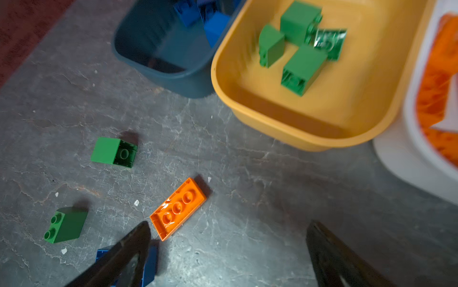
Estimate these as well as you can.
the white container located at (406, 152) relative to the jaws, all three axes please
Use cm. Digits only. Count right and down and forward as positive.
14.0, -2.3, 4.3

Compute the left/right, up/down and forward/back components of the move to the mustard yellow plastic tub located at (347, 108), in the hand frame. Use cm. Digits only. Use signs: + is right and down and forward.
14.4, -3.3, 11.9

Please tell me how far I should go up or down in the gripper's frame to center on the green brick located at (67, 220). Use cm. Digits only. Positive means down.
9.0

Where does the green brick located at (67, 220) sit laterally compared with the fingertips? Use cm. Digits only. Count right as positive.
-19.8

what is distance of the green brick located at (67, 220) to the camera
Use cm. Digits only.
20.3

